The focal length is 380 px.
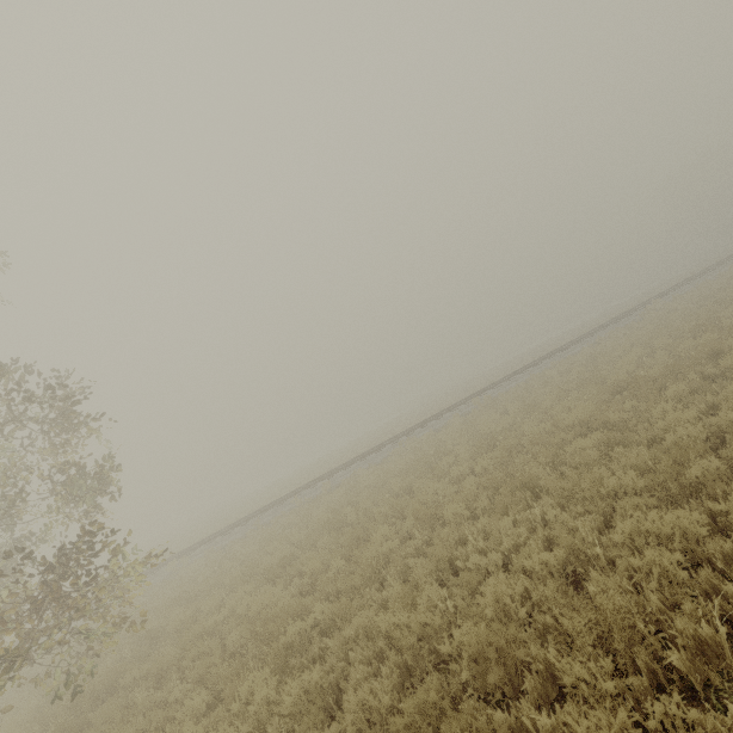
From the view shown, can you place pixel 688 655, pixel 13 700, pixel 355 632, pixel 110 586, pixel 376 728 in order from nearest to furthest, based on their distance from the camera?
pixel 688 655 → pixel 376 728 → pixel 355 632 → pixel 110 586 → pixel 13 700

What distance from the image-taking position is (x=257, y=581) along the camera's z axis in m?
10.7

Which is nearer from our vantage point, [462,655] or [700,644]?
[700,644]

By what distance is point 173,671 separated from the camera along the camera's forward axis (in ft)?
26.0

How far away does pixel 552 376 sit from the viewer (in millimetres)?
20594

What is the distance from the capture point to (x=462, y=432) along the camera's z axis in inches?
638

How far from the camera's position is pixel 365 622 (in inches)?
226

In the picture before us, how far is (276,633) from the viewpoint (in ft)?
22.1

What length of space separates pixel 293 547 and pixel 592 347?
67.7 feet

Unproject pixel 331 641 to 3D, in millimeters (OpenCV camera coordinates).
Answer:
(-568, 4444, 6133)

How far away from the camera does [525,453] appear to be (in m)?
10.6

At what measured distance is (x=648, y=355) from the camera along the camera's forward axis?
14958 millimetres

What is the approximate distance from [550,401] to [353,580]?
10308 mm

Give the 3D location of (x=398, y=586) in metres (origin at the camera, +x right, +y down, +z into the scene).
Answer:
(0.53, 3.72, 6.43)

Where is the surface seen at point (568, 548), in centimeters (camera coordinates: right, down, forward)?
(271, 245, 513)

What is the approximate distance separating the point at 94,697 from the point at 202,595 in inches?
165

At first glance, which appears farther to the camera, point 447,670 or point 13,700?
point 13,700

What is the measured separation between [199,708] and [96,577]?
187 inches

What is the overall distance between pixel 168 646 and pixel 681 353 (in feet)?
53.9

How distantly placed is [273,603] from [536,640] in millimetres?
6309

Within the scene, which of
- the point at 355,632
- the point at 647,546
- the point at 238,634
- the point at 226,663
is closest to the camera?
the point at 647,546

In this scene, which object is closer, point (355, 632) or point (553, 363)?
point (355, 632)

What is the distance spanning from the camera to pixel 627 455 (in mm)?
6496
